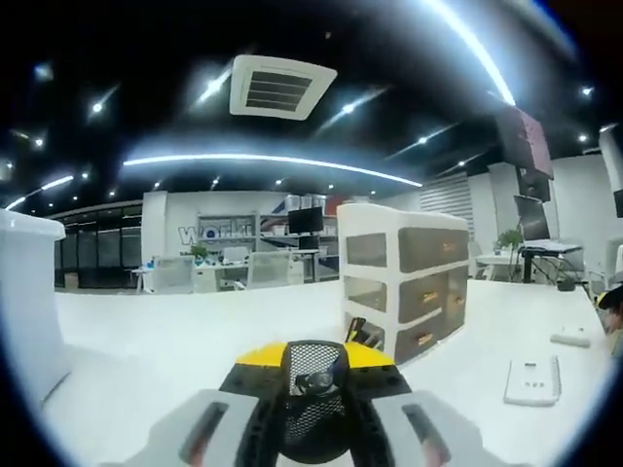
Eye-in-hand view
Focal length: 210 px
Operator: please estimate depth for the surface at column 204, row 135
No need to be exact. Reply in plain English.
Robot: Looking through the camera, the surface at column 204, row 135 is about 256 cm away.
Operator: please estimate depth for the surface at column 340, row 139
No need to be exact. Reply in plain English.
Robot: Looking through the camera, the surface at column 340, row 139 is about 318 cm away.
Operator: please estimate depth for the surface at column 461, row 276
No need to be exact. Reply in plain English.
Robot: Looking through the camera, the surface at column 461, row 276 is about 32 cm away.
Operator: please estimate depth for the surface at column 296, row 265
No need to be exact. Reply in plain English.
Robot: Looking through the camera, the surface at column 296, row 265 is about 273 cm away.
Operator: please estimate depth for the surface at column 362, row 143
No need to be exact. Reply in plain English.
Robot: Looking through the camera, the surface at column 362, row 143 is about 330 cm away.
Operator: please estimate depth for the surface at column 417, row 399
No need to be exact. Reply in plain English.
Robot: Looking through the camera, the surface at column 417, row 399 is about 5 cm away.
